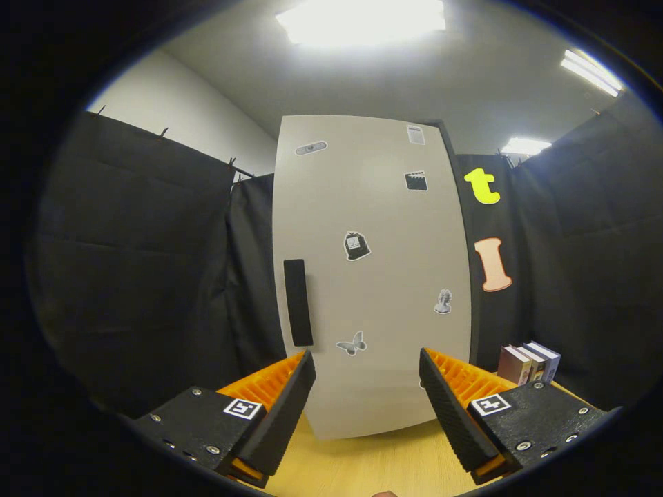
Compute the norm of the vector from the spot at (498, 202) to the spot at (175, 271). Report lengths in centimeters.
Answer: 173.5 centimeters
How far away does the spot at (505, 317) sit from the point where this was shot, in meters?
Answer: 0.834 meters
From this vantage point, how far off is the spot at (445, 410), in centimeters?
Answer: 6.9 centimeters
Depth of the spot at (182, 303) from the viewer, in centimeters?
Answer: 87.2 centimeters
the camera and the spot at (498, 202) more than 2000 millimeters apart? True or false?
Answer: false
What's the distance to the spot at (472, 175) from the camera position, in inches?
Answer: 42.7 inches
